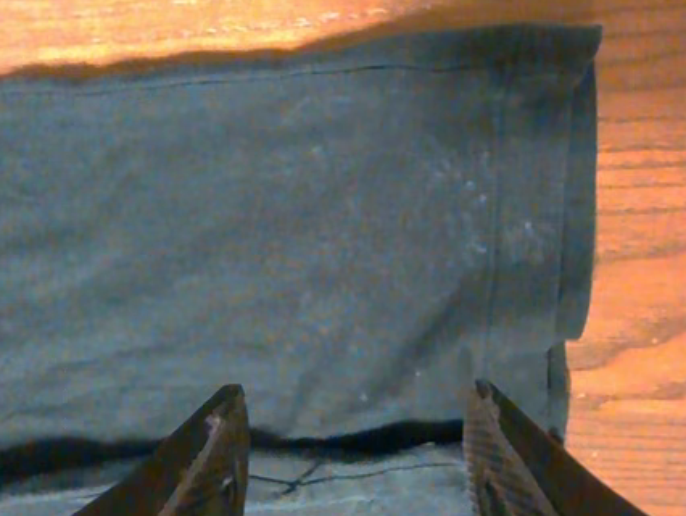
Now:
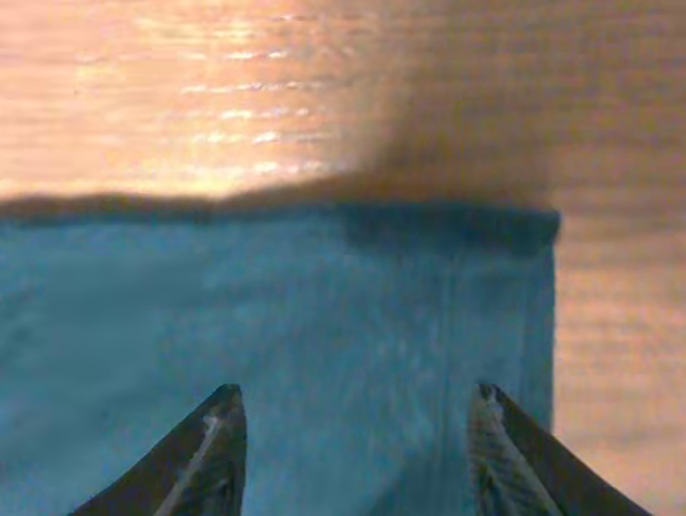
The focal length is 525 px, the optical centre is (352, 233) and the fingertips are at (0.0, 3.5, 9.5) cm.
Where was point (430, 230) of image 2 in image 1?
[480, 55]
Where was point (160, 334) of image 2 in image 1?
[244, 175]
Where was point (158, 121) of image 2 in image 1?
out of view
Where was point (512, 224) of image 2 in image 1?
[555, 39]
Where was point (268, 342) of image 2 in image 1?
[339, 176]
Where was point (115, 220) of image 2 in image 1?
[199, 70]
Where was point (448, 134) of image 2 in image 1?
out of view
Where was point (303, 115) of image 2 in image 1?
out of view
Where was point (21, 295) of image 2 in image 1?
[122, 148]
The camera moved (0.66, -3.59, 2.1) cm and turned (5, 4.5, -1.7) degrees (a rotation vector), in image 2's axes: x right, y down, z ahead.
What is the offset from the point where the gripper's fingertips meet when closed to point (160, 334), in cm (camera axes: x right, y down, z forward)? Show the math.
Same point in image 1: (244, 175)
Lens distortion: small
Corrected for the turn = (244, 175) rotated by (-5, -4.5, 1.7) degrees = (202, 217)
Shift in y = 217 − 334 = -117 px
Pixels from centre = 217 − 233 = -16 px
Depth = (focal length × move down − pixels from centre × move ahead) ÷ shift = (525 × (-3.59) − (-16) × 2.1) ÷ (-117) = (-1884.75 − (-33.6)) ÷ (-117) = -1851.15 ÷ (-117) = 15.8 cm
Right of the camera = (x − centre x) × depth ÷ focal length = (160 − 352) × 15.8 ÷ 525 = -5.8 cm
Down from the camera = (y − centre y) × depth ÷ focal length = (334 − 233) × 15.8 ÷ 525 = 3.0 cm
Offset = (right, down, depth) − fingertips = (-5.8, 3.0, 15.8) − (0.0, 3.5, 9.5) = (-5.8, -0.5, 6.3) cm
If I closed now, would that point be between the fingertips? no
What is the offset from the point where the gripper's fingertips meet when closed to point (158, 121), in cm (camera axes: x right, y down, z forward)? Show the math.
Same point in image 1: out of view, so can't triangulate
Depth ≈ 14.9 cm
Right of the camera = (x − centre x) × depth ÷ focal length = (158 − 352) × 14.9 ÷ 525 = -5.5 cm
Down from the camera = (y − centre y) × depth ÷ focal length = (121 − 233) × 14.9 ÷ 525 = -3.2 cm
Offset = (right, down, depth) − fingertips = (-5.5, -3.2, 14.9) − (0.0, 3.5, 9.5) = (-5.5, -6.7, 5.4) cm
If I closed now, would that point be between the fingertips? no
